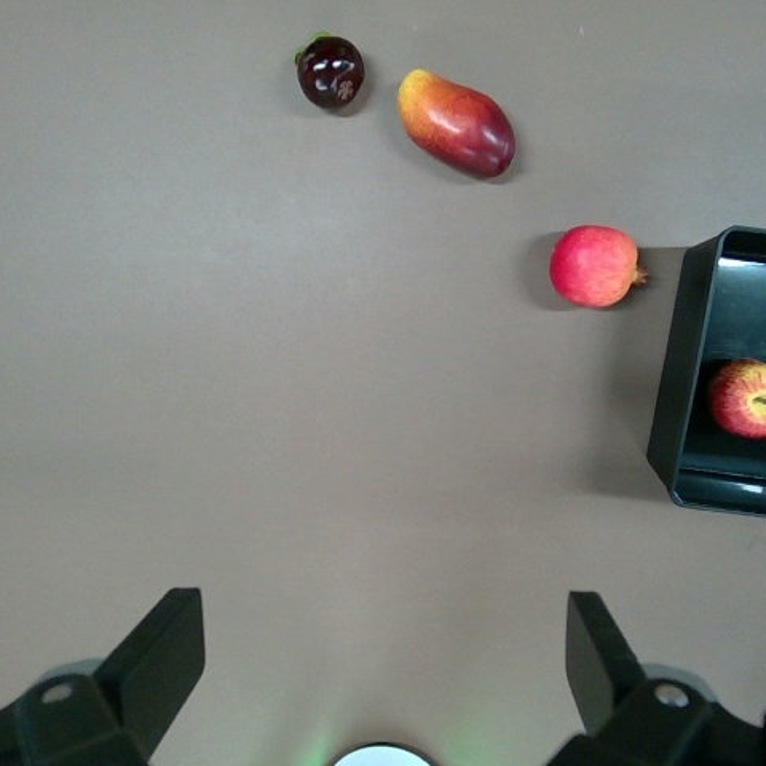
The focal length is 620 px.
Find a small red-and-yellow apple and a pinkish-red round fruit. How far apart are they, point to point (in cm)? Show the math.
Small red-and-yellow apple: at (752, 398), depth ≈ 55.8 cm
Pinkish-red round fruit: at (596, 264), depth ≈ 54.3 cm
Offset across the image ≈ 18.8 cm
Depth offset = 55.8 - 54.3 = 1.5 cm
Distance = sqrt(offset across the image^2 + depth offset^2) = sqrt(18.8^2 + 1.5^2) = 18.9 cm
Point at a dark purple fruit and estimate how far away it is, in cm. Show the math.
Position in the image: (331, 72)
Edges: (304, 95), (358, 50)
Size in pixels = sqrt((358 - 304)^2 + (95 - 50)^2) = 70 px
Real size ≈ 6.3 cm
Distance = focal length * real size / size in pixels = 620 * 6.3 / 70 = 55.8 cm
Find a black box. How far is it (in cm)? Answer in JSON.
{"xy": [687, 383], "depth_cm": 54.3}
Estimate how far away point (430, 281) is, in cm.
61.9
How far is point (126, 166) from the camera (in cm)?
61.7
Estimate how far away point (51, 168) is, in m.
0.621
